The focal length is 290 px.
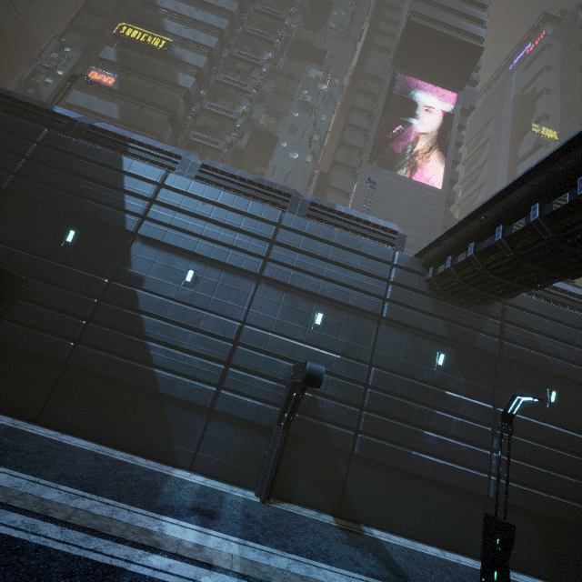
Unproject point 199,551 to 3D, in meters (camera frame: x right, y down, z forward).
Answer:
(-2.07, 5.91, 6.61)

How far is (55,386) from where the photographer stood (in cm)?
1138

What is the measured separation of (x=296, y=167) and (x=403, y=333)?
22.9 metres

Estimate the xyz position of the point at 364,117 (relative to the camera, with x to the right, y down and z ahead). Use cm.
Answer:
(913, -2162, 3631)

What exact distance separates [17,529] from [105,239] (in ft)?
35.2

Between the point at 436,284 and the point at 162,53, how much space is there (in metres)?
33.7

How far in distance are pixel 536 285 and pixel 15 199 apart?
2209 cm

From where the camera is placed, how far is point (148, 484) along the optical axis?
29.7 ft

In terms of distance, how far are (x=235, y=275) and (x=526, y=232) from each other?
11012 mm

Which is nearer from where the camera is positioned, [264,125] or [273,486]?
[273,486]

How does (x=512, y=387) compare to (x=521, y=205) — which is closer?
(x=521, y=205)

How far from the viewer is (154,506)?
7871mm

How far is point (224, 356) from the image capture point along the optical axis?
480 inches

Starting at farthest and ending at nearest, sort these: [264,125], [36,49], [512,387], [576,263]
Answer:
[36,49] > [264,125] > [512,387] > [576,263]

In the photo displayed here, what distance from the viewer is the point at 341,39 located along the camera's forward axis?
3684 centimetres

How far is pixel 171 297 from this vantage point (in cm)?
1285

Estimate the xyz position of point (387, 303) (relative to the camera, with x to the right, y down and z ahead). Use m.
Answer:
(4.62, 0.59, 13.87)

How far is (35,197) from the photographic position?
13047 mm

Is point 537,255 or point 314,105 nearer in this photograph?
point 537,255

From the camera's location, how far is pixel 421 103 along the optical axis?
2226 inches

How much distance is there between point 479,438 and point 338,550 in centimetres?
795

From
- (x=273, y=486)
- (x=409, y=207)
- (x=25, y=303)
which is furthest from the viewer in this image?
(x=409, y=207)

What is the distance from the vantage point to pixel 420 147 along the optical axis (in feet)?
153
